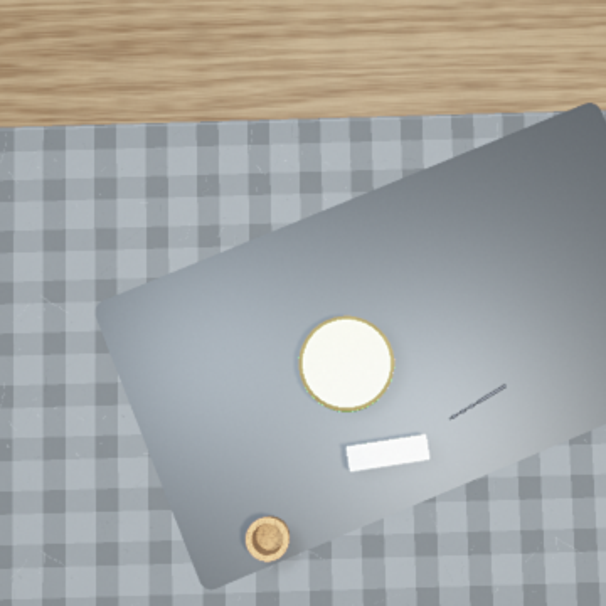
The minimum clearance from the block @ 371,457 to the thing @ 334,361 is 3.0 cm.
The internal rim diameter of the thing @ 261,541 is 2.7 cm.
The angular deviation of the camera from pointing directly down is 7°.
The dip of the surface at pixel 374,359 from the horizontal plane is 0°.
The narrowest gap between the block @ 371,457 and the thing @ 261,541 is 7.4 cm.
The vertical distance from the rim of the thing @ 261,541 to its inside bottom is 3.5 cm.
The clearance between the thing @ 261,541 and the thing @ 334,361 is 10.6 cm.
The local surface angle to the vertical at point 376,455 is 90°.
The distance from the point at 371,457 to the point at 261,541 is 12.7 cm.
